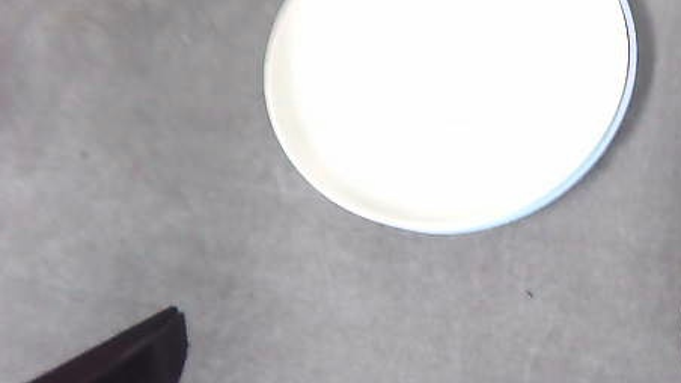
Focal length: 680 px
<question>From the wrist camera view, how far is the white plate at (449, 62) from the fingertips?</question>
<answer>30.2 cm</answer>
